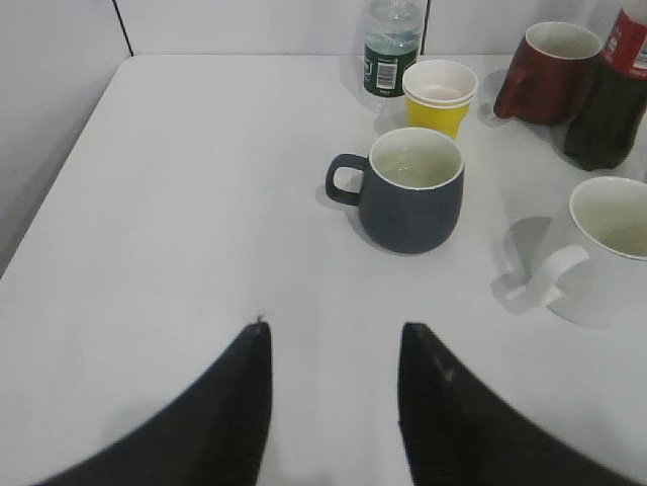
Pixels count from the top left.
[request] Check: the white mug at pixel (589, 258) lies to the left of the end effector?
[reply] no
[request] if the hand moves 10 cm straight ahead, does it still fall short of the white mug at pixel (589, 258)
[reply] yes
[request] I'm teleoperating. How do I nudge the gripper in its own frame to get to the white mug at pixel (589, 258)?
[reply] right by 18.3 cm, down by 7.2 cm, forward by 22.3 cm
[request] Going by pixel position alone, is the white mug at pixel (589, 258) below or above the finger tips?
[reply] above
